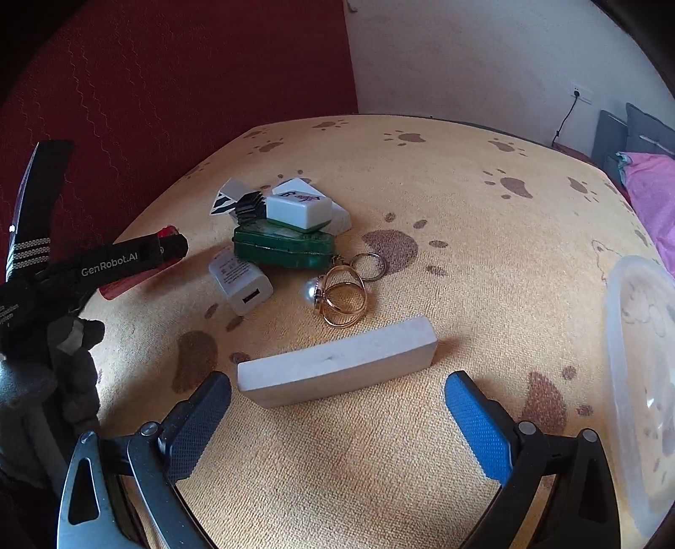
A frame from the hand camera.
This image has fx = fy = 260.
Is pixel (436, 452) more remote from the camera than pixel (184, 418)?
Yes
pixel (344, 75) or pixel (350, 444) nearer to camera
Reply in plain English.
Checking pixel (344, 75) against pixel (350, 444), the one with less depth is pixel (350, 444).
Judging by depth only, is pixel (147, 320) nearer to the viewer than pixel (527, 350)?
No
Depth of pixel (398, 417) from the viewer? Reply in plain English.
The distance from the camera to pixel (398, 417) comes out to 114 mm.
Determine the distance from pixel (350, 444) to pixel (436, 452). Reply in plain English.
The direct distance between pixel (350, 444) and pixel (436, 452) works out to 41 mm.
